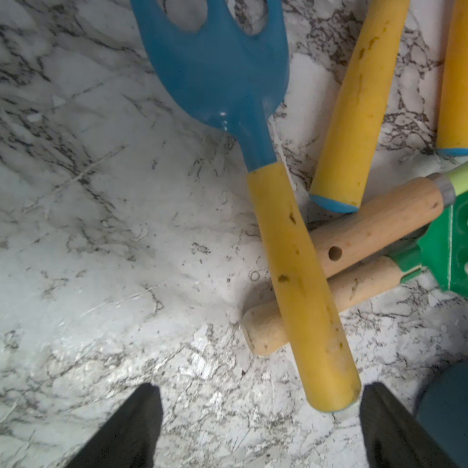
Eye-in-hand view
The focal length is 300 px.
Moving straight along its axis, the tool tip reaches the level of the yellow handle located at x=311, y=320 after 30 millimetres.
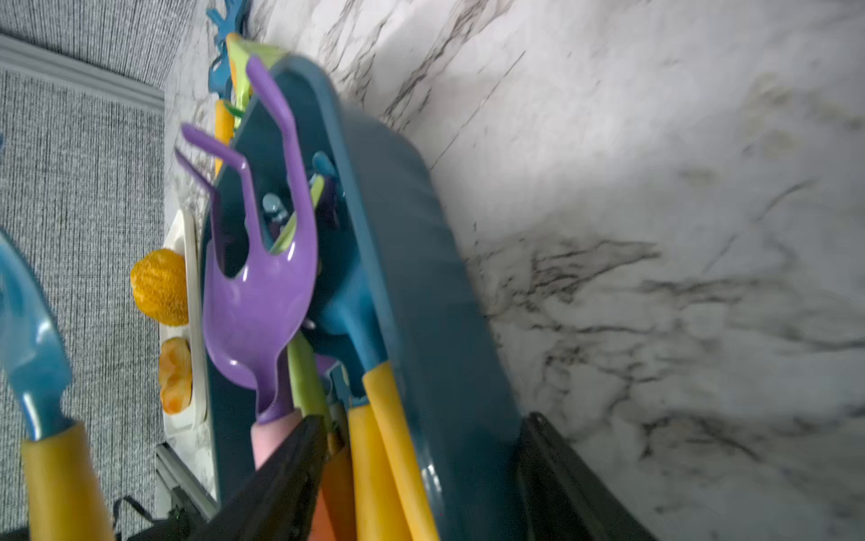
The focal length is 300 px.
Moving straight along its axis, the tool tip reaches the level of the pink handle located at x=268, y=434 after 9 millimetres.
